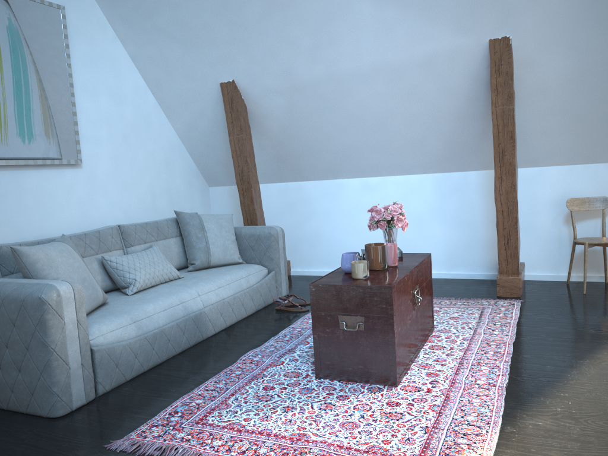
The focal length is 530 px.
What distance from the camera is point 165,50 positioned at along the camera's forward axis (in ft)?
14.7

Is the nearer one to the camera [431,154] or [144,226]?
[144,226]

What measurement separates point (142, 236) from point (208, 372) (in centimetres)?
139

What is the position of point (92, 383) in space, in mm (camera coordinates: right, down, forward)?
(-1034, 758, 2571)

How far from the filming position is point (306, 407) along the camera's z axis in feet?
7.71

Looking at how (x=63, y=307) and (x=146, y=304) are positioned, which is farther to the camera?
(x=146, y=304)

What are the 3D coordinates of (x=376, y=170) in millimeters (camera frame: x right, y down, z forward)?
(666, -529, 4864)

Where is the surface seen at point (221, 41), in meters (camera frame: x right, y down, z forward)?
(-0.67, -1.51, 4.26)

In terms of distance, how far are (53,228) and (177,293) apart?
1247mm

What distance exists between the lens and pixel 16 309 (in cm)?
240

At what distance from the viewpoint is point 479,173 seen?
4.54 m

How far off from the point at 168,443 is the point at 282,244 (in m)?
2.47

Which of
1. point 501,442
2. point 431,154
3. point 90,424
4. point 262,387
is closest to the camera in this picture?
point 501,442

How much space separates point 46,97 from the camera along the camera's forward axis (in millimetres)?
3825

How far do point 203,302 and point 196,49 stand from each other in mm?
2198

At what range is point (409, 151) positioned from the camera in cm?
459

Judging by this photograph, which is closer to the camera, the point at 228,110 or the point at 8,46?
the point at 8,46

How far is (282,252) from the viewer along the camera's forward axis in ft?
14.6

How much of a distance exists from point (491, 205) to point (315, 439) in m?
3.11

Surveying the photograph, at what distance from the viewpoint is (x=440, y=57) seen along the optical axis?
3858mm

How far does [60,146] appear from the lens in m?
3.93

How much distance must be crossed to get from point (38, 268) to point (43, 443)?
0.92 m

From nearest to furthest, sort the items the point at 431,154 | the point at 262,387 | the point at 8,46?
the point at 262,387 < the point at 8,46 < the point at 431,154
